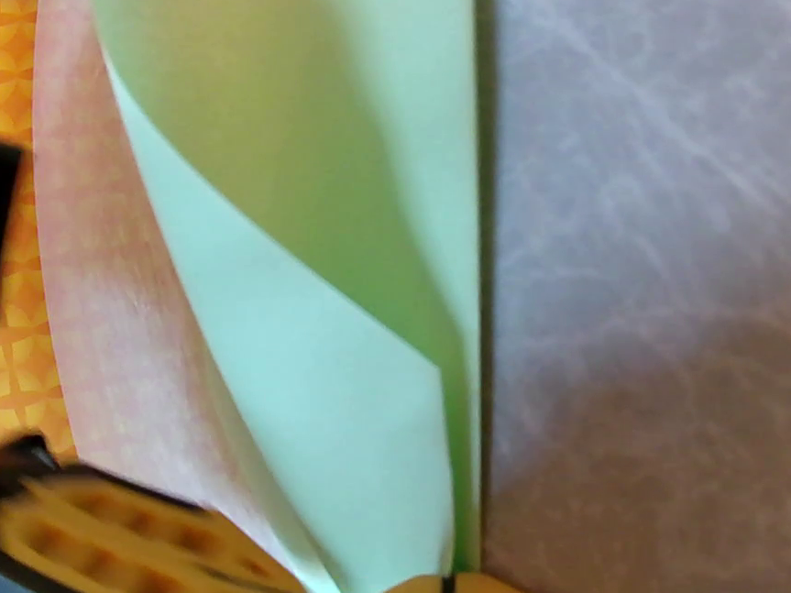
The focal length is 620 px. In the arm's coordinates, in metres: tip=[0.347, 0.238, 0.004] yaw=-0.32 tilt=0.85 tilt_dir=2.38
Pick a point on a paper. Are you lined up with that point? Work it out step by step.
Paper: pixel (299, 115)
Where the gripper would land if lowered straight down: (458, 576)
Offset right in the picture ~ -0.029 m
Offset up in the picture ~ 0.074 m
Picture right, in the arm's axes = (cos(yaw), sin(yaw)) = (cos(-0.32), sin(-0.32)) = (0.949, -0.315)
Picture up, in the arm's axes = (-sin(yaw), cos(yaw)) = (0.315, 0.949)
Move = offset right * picture right + offset up * picture up = -0.029 * (0.949, -0.315) + 0.074 * (0.315, 0.949) = (-0.004, 0.079) m
New position = tip + move = (0.347, 0.238) + (-0.004, 0.079) = (0.343, 0.317) m
Length of the move = sqrt((-0.004)**2 + 0.079**2) = 0.079 m
Lined up (within 0.02 m)? 0.079 >= 0.02, so no
